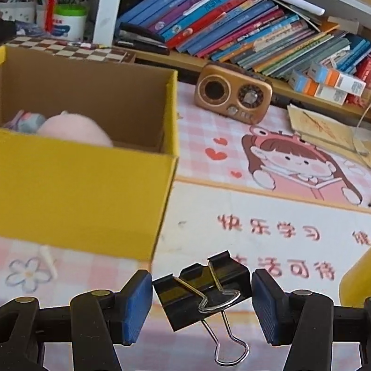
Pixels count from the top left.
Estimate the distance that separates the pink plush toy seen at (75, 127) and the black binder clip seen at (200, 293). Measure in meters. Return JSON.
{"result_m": 0.263}
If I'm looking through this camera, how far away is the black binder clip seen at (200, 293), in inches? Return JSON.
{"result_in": 5.2}
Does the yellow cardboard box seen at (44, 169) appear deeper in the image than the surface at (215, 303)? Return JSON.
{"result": true}
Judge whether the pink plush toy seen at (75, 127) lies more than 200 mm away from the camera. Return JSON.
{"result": true}
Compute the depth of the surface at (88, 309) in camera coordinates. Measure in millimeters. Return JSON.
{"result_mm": 88}
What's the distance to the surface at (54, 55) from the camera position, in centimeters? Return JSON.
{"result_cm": 39.8}
